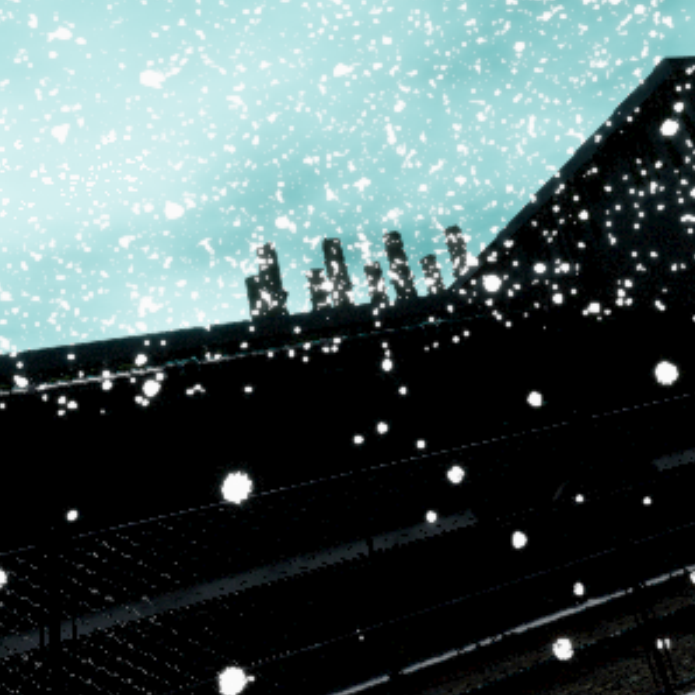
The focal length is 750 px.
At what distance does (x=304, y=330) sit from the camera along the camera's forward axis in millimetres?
30155

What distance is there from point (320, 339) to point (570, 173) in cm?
1425

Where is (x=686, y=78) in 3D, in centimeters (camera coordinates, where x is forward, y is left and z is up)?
(2649, -1330, 1059)

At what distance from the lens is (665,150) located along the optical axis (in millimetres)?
28625

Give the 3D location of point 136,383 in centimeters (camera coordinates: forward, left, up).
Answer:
(2754, 712, -83)

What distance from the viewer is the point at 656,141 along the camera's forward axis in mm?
29020

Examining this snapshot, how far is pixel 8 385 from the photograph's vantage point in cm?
2814

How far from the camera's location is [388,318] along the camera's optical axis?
1228 inches

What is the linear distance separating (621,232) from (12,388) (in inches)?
978

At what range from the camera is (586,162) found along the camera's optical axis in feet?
106

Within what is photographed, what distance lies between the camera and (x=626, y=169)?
3121 cm

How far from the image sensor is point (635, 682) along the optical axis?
6708mm

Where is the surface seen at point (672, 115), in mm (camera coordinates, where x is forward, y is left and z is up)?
(27818, -13219, 9477)

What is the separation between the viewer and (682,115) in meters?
26.7

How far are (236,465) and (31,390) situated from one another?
17725mm
